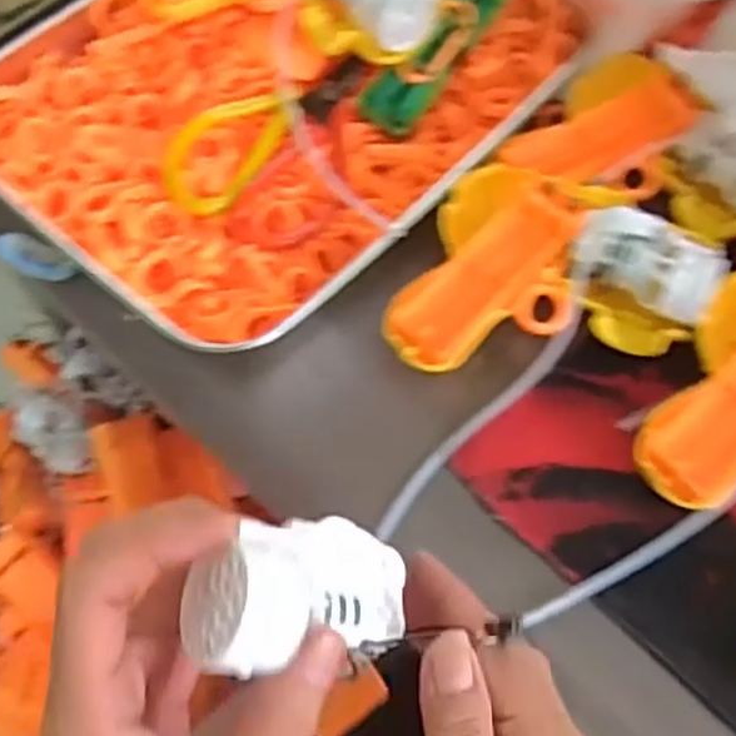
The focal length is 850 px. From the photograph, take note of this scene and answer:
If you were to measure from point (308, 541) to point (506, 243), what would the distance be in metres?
0.21

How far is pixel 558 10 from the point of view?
482 mm

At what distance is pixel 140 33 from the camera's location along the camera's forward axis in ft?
1.58

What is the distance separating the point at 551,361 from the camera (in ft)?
1.33

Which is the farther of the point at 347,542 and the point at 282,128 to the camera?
the point at 282,128

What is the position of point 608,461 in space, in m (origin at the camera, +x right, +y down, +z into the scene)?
(0.110, 0.043, 0.391)

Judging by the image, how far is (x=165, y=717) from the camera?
272mm

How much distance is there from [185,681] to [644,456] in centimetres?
21.4

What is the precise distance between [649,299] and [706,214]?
0.08m

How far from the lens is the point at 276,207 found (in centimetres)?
42.7

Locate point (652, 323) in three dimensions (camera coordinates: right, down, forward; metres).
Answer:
(0.137, -0.021, 0.410)

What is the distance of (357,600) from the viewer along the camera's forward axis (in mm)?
257

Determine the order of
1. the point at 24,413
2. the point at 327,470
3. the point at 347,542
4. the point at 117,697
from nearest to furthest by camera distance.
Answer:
the point at 117,697 → the point at 347,542 → the point at 327,470 → the point at 24,413

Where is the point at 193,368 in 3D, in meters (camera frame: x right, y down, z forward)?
(-0.086, 0.000, 0.423)

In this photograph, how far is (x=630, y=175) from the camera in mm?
454

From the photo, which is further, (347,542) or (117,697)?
(347,542)

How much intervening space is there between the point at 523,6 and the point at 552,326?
210 mm

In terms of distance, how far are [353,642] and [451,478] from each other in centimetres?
14.6

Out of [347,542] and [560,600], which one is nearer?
[347,542]

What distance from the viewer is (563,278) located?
0.41 metres

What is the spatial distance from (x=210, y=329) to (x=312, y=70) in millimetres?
157

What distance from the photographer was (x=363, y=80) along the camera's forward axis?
0.47 metres

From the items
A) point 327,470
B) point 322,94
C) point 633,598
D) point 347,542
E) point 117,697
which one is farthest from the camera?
point 322,94
